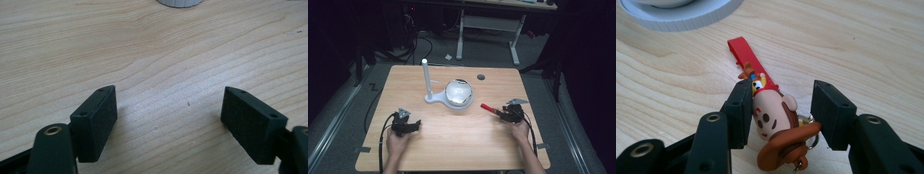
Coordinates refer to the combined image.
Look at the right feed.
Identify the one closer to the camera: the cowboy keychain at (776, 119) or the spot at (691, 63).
the cowboy keychain at (776, 119)
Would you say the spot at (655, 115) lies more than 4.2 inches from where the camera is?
yes
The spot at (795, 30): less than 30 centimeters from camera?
yes
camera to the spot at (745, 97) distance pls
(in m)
approx. 0.083 meters
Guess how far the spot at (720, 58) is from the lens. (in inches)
approx. 6.7 inches
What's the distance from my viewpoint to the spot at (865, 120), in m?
approx. 0.067 meters
